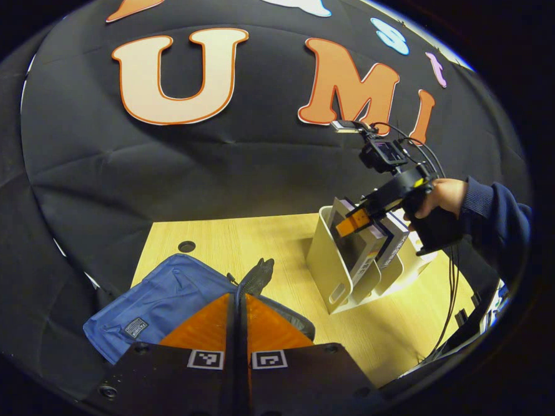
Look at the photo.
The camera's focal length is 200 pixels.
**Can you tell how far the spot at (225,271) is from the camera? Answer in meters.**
0.516 m.

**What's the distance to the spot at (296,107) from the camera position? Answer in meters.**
0.466 m.

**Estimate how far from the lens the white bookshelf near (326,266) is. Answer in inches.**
18.7 in.

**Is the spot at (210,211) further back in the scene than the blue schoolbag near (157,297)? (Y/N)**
Y.

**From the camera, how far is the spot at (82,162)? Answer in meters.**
0.333 m.

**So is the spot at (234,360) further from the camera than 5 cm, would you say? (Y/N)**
Y.

